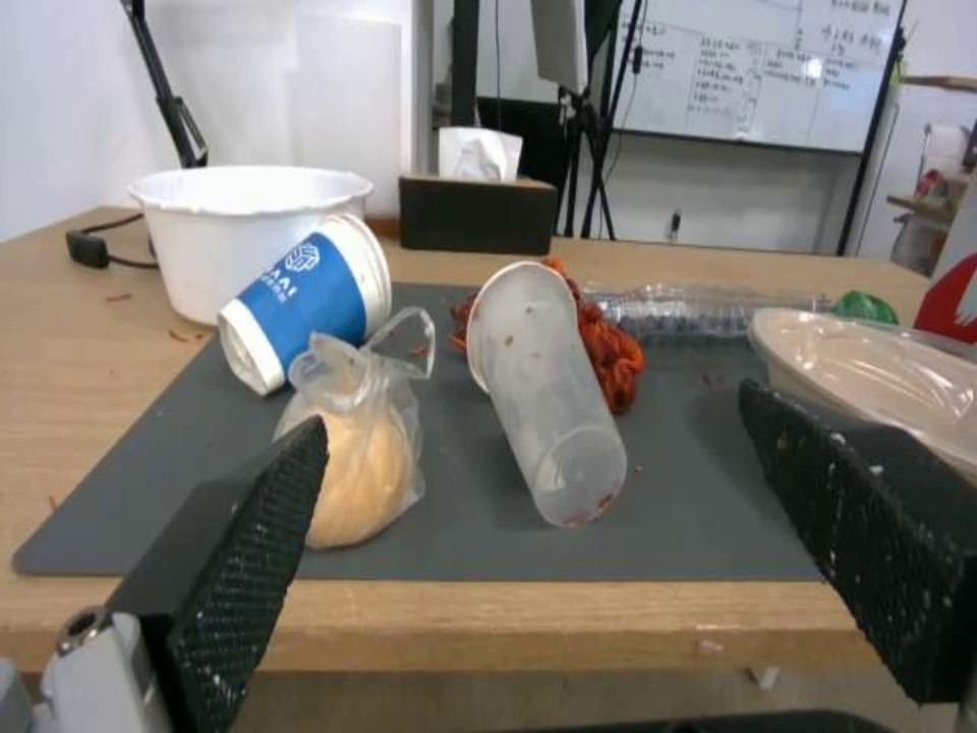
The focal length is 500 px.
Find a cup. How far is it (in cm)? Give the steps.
Pixel: (540, 407)
Endpoints: (495, 411), (595, 377)
Size in pixels = sqrt((595 - 495)^2 + (411 - 377)^2) = 106 px
True size: about 6.6 cm
Distance from the camera = focal length * true size / size in pixels = 500 * 6.6 / 106 = 31.1 cm
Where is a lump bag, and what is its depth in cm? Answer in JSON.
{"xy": [351, 459], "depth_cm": 25.8}
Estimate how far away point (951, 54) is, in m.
2.521
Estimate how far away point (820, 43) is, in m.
2.405
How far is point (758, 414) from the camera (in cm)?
11.2
